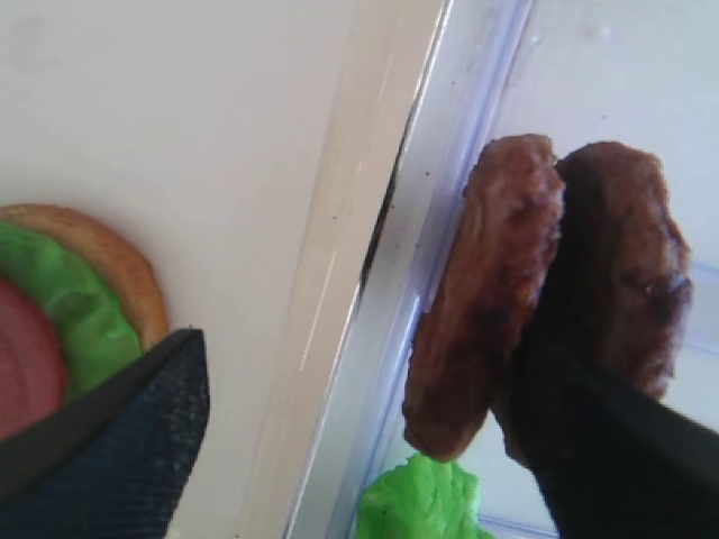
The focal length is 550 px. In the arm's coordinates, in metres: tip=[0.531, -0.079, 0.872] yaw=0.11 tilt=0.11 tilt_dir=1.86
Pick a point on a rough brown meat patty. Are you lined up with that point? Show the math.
Rough brown meat patty: at (502, 253)
Going straight down, the gripper lands at: (364, 261)
Gap right in the image ≈ 0.029 m
Gap up in the image ≈ 0.027 m
Image right, in the arm's axes = (cos(yaw), sin(yaw)) = (cos(0.11), sin(0.11)) = (0.994, 0.110)
Image up, in the arm's axes = (-sin(yaw), cos(yaw)) = (-0.110, 0.994)
Move = gap right × image right + gap up × image up = 0.029 × (0.994, 0.110) + 0.027 × (-0.110, 0.994) = (0.026, 0.030) m
New position = tip + move = (0.531, -0.079) + (0.026, 0.030) = (0.557, -0.049) m
Distance to move = √(0.026² + 0.030²) = 0.040 m
Lined up (within 0.02 m)? 0.040 ≥ 0.02, so no
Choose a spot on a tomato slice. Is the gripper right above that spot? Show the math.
Tomato slice: at (34, 373)
Going straight down, the gripper lands at: (364, 261)
Gap right in the image ≈ -0.106 m
Gap up in the image ≈ -0.030 m
Image right, in the arm's axes = (cos(yaw), sin(yaw)) = (cos(0.11), sin(0.11)) = (0.994, 0.110)
Image up, in the arm's axes = (-sin(yaw), cos(yaw)) = (-0.110, 0.994)
Move = gap right × image right + gap up × image up = -0.106 × (0.994, 0.110) + (-0.030) × (-0.110, 0.994) = (-0.102, -0.041) m
New position = tip + move = (0.531, -0.079) + (-0.102, -0.041) = (0.429, -0.120) m
Distance to move = √((-0.102)² + (-0.041)²) = 0.110 m
Lined up (within 0.02 m)? 0.110 ≥ 0.02, so no
